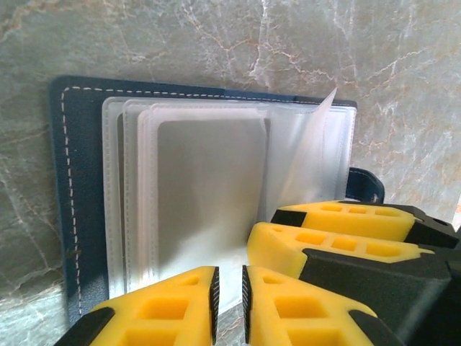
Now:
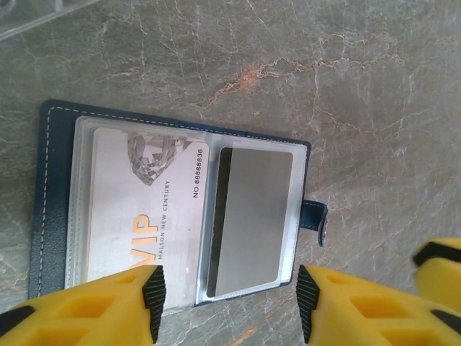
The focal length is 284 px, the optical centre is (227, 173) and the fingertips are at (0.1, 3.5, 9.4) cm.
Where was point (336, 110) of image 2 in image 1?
[300, 49]
